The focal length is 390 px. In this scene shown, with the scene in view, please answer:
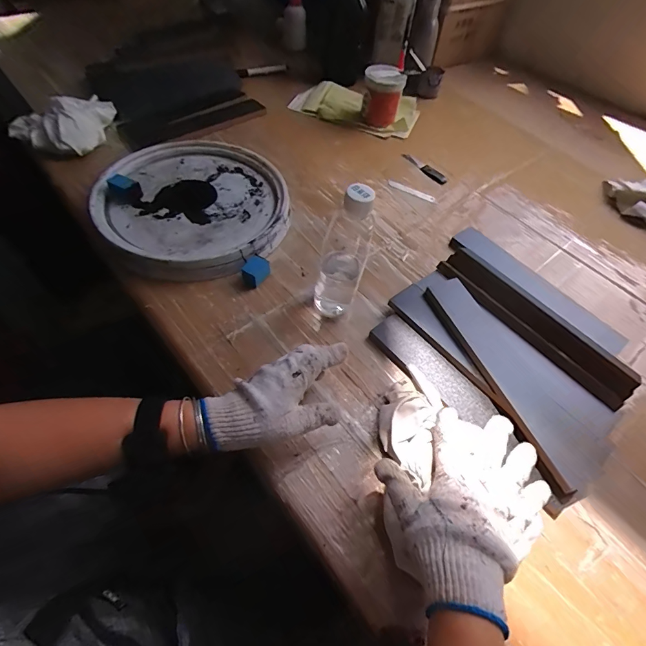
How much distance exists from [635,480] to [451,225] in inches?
16.98

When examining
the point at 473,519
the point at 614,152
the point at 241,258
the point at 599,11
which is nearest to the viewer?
the point at 473,519

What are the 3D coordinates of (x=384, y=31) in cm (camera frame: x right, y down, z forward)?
(14.2, -67.3, 89.7)

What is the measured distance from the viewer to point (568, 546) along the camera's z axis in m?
0.396

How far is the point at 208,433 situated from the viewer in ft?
1.166

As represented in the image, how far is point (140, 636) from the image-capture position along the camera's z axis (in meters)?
0.402

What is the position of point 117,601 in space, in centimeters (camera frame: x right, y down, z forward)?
(-22.2, 30.0, 41.8)

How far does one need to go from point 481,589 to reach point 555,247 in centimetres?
57.7

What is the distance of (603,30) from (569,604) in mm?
1427

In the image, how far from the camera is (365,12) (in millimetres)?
855

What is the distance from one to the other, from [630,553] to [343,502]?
29.9 centimetres

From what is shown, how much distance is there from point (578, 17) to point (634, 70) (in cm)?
25.1

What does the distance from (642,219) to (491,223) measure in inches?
12.35

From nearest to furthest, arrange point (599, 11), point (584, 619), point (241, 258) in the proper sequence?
point (584, 619) < point (241, 258) < point (599, 11)

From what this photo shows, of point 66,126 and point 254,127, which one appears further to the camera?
point 254,127

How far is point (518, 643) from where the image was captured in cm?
35.0

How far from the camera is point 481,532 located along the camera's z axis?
0.997 ft

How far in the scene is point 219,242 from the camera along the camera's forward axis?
1.883 ft

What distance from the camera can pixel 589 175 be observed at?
817 millimetres

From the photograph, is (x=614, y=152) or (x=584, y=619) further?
(x=614, y=152)

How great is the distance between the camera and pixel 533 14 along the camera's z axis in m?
1.091

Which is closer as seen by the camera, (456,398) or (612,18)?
(456,398)

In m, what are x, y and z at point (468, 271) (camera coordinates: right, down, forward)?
(0.215, -0.076, 0.574)
